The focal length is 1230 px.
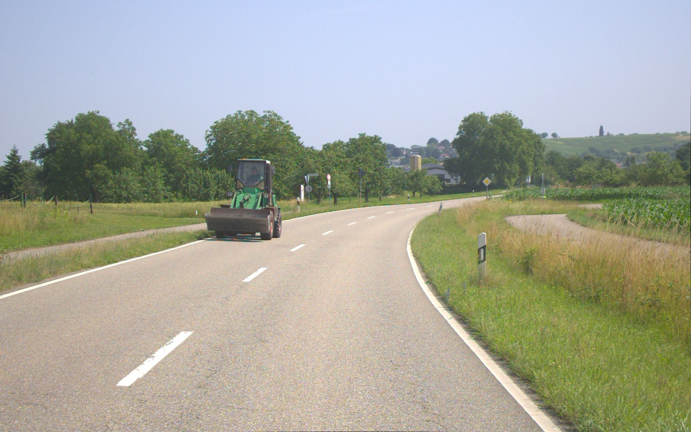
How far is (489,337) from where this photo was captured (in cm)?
1376

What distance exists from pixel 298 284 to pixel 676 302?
9.24 metres

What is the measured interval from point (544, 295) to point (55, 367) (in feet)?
29.7

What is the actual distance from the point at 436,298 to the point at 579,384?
10216 mm

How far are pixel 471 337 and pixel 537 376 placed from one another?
3.63 metres

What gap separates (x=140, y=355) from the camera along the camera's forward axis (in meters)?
11.9

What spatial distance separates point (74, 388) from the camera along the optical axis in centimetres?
982

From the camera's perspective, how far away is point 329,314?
16490 millimetres

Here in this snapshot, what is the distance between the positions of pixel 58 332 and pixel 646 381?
22.0 feet

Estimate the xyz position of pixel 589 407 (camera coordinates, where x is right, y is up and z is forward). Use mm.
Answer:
(1676, -1325, 8400)

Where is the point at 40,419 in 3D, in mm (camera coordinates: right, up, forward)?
(-2076, -1416, 8447)

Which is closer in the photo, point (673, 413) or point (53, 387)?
point (673, 413)

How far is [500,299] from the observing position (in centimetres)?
1660

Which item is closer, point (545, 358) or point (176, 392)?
point (176, 392)

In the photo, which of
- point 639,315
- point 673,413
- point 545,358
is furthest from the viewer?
point 639,315

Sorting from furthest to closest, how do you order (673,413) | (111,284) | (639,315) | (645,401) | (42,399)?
(111,284) → (639,315) → (42,399) → (645,401) → (673,413)

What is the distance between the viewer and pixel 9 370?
35.2 ft

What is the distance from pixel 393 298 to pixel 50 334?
23.6 feet

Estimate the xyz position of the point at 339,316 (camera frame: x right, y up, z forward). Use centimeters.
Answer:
(-4, -137, 1616)

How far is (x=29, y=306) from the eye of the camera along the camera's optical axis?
16.4 metres

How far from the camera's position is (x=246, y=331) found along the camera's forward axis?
1432 cm

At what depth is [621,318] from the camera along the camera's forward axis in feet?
45.6

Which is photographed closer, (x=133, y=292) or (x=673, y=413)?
(x=673, y=413)
